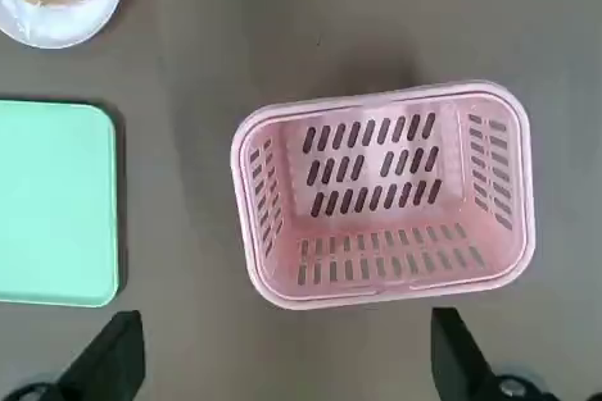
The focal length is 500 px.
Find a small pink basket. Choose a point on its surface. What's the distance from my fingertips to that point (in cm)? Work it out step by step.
Where the fingertips would meet: pixel (291, 312), depth ≈ 15.6 cm
Small pink basket: pixel (384, 196), depth ≈ 61.9 cm
Ahead = object depth − fingertip depth = 61.9 − 15.6 = 46.3 cm
Right of the fingertips ≈ 9.0 cm
Down from the fingertips ≈ 1.8 cm
Straight-line distance = √(ahead² + right² + down²) = √(46.3² + 9.0² + 1.8²) = 47.2 cm
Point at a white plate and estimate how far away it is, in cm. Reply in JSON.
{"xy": [48, 26], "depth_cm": 59.3}
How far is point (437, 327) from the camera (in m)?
0.13
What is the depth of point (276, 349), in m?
0.66
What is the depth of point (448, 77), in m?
0.59
